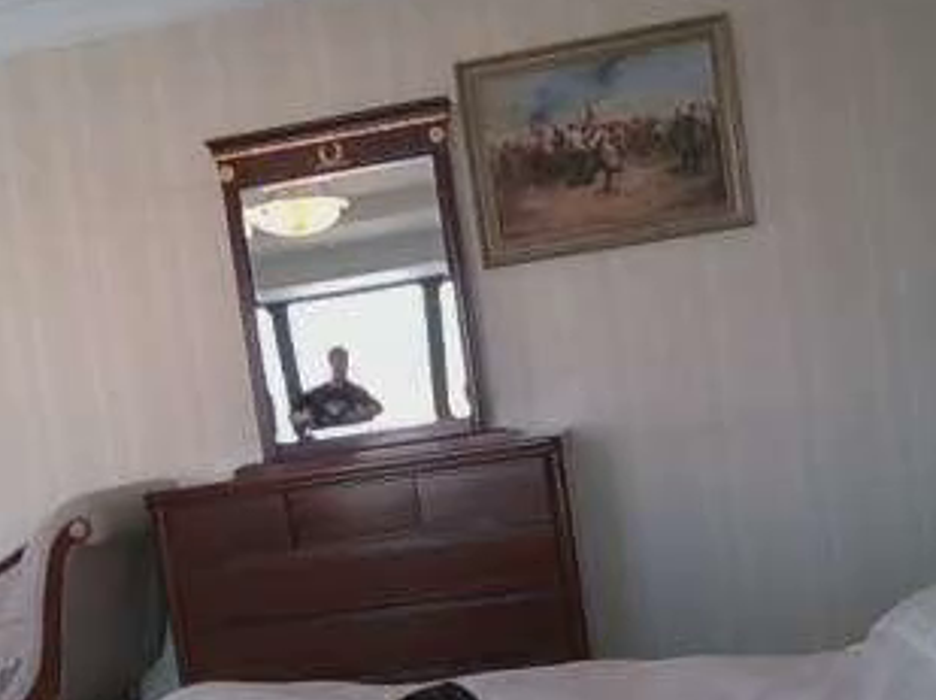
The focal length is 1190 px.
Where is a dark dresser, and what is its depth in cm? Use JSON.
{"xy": [401, 565], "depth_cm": 323.0}
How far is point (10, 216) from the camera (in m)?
3.745
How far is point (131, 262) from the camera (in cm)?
371.1
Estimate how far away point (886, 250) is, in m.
3.409
